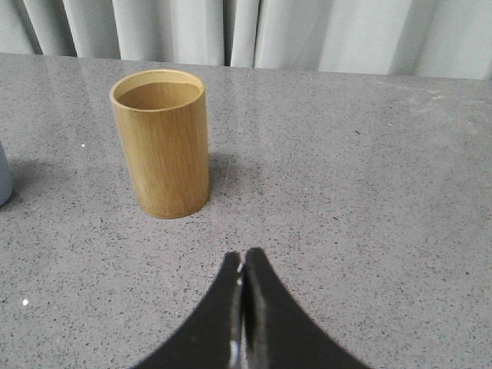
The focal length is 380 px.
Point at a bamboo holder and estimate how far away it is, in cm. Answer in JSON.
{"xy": [146, 111], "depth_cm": 30.5}
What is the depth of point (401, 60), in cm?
66.1
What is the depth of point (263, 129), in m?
0.524
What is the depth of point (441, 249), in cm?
36.7
